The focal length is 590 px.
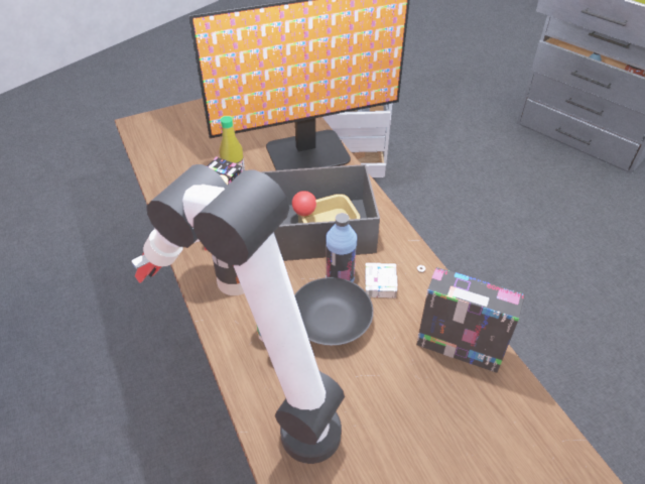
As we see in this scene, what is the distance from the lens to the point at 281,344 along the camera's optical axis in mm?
893

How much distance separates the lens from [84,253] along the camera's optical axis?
236.3cm

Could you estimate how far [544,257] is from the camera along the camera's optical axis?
7.708ft

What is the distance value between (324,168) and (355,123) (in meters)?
1.029

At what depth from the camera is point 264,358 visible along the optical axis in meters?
1.247

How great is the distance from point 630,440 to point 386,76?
1.333m

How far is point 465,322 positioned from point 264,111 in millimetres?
786

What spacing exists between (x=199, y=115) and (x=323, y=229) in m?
0.730

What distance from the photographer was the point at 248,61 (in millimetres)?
1457

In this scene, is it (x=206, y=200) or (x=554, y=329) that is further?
(x=554, y=329)

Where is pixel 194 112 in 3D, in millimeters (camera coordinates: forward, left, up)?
(1876, 409, 413)

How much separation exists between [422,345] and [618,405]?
3.368 feet

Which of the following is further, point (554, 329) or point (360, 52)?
point (554, 329)

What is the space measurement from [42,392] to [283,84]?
1285mm

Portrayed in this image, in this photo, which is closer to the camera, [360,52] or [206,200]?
[206,200]

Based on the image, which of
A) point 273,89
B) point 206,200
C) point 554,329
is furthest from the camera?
point 554,329

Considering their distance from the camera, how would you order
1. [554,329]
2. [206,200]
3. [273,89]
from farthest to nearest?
[554,329] > [273,89] > [206,200]

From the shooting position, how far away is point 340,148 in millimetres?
1730

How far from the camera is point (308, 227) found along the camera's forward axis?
1.363 m

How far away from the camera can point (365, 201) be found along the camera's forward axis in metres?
1.539

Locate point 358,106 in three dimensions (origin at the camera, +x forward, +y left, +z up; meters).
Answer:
(1.662, -0.101, 0.382)

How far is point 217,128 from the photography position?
156.3cm

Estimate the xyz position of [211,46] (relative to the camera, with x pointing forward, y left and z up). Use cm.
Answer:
(140.0, 26.5, 46.3)
